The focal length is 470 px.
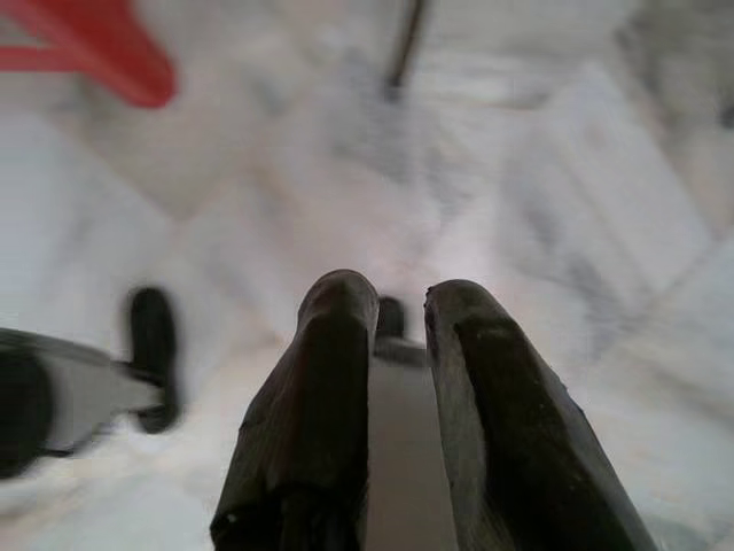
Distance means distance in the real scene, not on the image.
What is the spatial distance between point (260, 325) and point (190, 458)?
0.206 metres

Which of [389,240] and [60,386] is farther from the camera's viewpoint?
[389,240]

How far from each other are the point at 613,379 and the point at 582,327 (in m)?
0.086

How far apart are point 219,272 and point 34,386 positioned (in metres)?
0.319

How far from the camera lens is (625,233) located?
0.638m

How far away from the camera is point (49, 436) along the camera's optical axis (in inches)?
12.93

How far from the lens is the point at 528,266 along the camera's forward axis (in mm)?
635

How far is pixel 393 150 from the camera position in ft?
2.044

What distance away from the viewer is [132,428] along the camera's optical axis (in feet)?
2.058

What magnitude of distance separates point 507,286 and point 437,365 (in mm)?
584

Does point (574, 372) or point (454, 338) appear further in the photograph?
point (574, 372)

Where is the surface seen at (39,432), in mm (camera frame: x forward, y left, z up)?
(318, 224, -109)

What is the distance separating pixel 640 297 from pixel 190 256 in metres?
0.622

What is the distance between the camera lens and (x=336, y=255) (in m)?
0.628

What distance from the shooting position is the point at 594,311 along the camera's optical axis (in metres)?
0.638

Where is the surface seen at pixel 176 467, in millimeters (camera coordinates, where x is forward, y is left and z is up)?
(630, 258, -266)

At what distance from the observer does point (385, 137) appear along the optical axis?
2.040ft

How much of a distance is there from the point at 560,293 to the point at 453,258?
15.6 centimetres

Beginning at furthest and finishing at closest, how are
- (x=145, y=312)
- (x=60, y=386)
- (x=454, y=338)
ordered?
(x=145, y=312) → (x=60, y=386) → (x=454, y=338)

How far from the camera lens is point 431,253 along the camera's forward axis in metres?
0.631

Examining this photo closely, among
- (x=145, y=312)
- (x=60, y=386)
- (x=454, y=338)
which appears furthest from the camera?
(x=145, y=312)

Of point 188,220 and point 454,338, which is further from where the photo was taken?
point 188,220

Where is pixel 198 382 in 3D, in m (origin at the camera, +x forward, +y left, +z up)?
(0.628, 0.226, -0.149)
